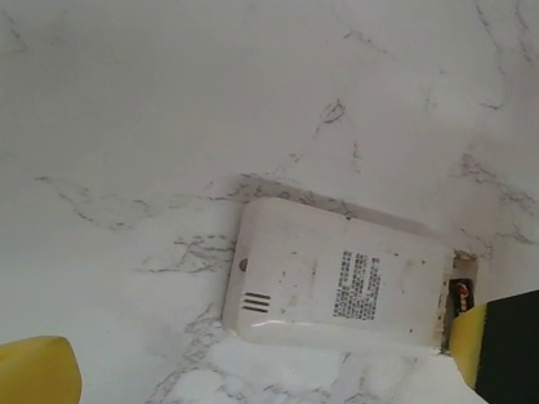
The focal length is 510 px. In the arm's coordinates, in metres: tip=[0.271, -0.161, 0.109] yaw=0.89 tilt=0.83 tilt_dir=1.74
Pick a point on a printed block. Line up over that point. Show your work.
Printed block: pixel (359, 285)
Going straight down, the gripper lands at: (168, 310)
Gap right in the image: about 0.070 m
Gap up in the image: about 0.008 m
Image right, in the arm's axes = (cos(yaw), sin(yaw)) = (cos(0.89), sin(0.89)) = (0.629, 0.777)
Image up, in the arm's axes = (-sin(yaw), cos(yaw)) = (-0.777, 0.629)
Move = gap right * image right + gap up * image up = 0.070 * (0.629, 0.777) + 0.008 * (-0.777, 0.629) = (0.038, 0.059) m
Target = tip + move = (0.271, -0.161) + (0.038, 0.059) = (0.309, -0.102) m
Length of the move = sqrt(0.038^2 + 0.059^2) = 0.070 m
Lined up before moving (within 0.02 m)? 0.070 >= 0.02, so no
